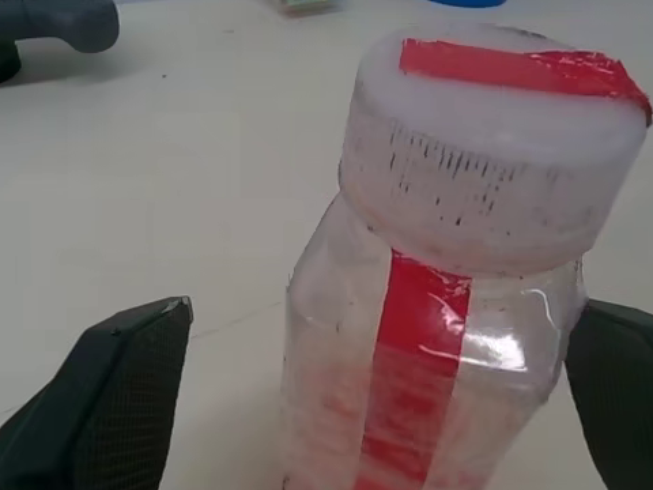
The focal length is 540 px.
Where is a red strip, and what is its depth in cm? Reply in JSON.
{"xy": [419, 339], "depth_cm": 7.6}
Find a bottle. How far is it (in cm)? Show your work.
Location: (438, 294)
Edges: (295, 270), (562, 357)
Size in the image = √((562 − 295)² + (357 − 270)²) = 281 px
Actual size ≈ 4.4 cm
Distance = focal length × actual size / size in the image = 540 × 4.4 / 281 = 8.5 cm
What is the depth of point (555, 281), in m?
0.081
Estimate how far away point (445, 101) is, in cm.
6.9
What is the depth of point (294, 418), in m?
0.106
